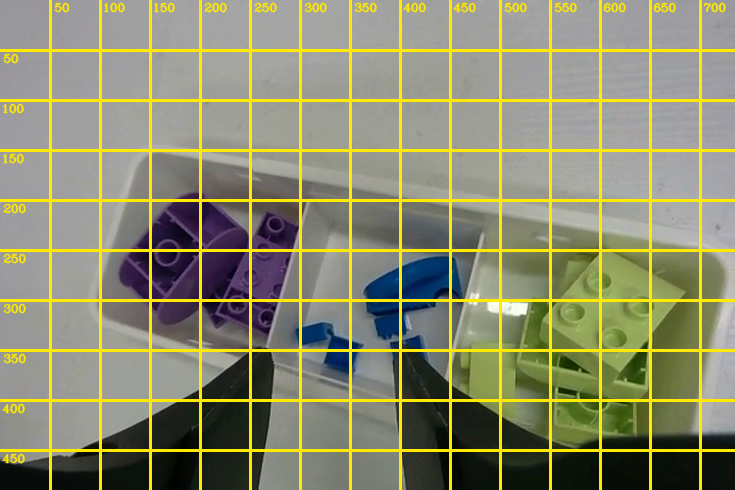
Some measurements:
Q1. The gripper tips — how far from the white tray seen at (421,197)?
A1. 8.7cm

